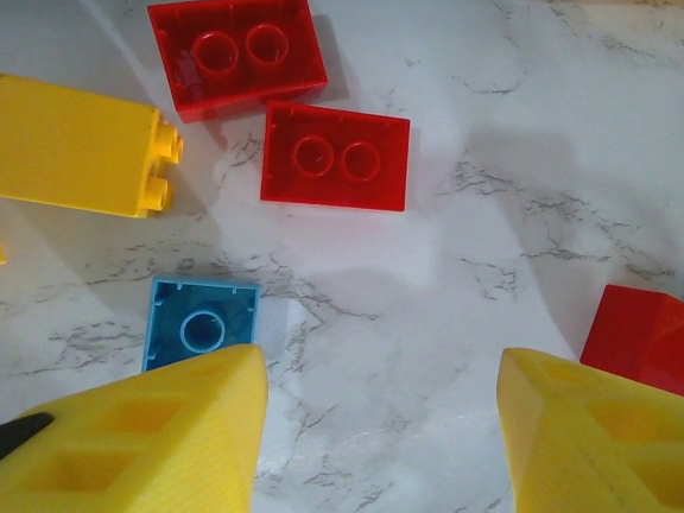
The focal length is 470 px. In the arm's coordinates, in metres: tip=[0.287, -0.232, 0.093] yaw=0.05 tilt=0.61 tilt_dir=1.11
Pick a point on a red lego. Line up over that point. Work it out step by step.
Red lego: at (652, 339)
Spot straight below the gripper: (313, 307)
Gap right in the picture ≈ 0.127 m
Gap up in the picture ≈ -0.013 m
Picture right, in the arm's axes = (cos(yaw), sin(yaw)) = (cos(0.05), sin(0.05)) = (0.999, 0.050)
Picture up, in the arm's axes = (-sin(yaw), cos(yaw)) = (-0.050, 0.999)
Move = gap right × picture right + gap up × picture up = 0.127 × (0.999, 0.050) + (-0.013) × (-0.050, 0.999) = (0.128, -0.007) m
Goal = tip + move = (0.287, -0.232) + (0.128, -0.007) = (0.415, -0.239) m
Distance to move = √(0.128² + (-0.007)²) = 0.128 m
Lined up already (within 0.02 m)? 0.128 ≥ 0.02, so no
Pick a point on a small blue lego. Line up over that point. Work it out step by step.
Small blue lego: at (203, 321)
Spot straight below the gripper: (313, 307)
Gap right in the picture ≈ -0.037 m
Gap up in the picture ≈ 0.000 m
Picture right, in the arm's axes = (cos(yaw), sin(yaw)) = (cos(0.05), sin(0.05)) = (0.999, 0.050)
Picture up, in the arm's axes = (-sin(yaw), cos(yaw)) = (-0.050, 0.999)
Move = gap right × picture right + gap up × picture up = -0.037 × (0.999, 0.050) + 0.000 × (-0.050, 0.999) = (-0.037, -0.002) m
Goal = tip + move = (0.287, -0.232) + (-0.037, -0.002) = (0.250, -0.234) m
Distance to move = √((-0.037)² + (-0.002)²) = 0.037 m
Lined up already (within 0.02 m)? 0.037 ≥ 0.02, so no
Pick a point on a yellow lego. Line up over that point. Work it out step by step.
Yellow lego: at (75, 145)
Spot straight below the gripper: (313, 307)
Gap right in the picture ≈ -0.070 m
Gap up in the picture ≈ 0.051 m
Picture right, in the arm's axes = (cos(yaw), sin(yaw)) = (cos(0.05), sin(0.05)) = (0.999, 0.050)
Picture up, in the arm's axes = (-sin(yaw), cos(yaw)) = (-0.050, 0.999)
Move = gap right × picture right + gap up × picture up = -0.070 × (0.999, 0.050) + 0.051 × (-0.050, 0.999) = (-0.072, 0.047) m
Goal = tip + move = (0.287, -0.232) + (-0.072, 0.047) = (0.215, -0.185) m
Distance to move = √((-0.072)² + 0.047²) = 0.086 m
Lined up already (within 0.02 m)? 0.086 ≥ 0.02, so no
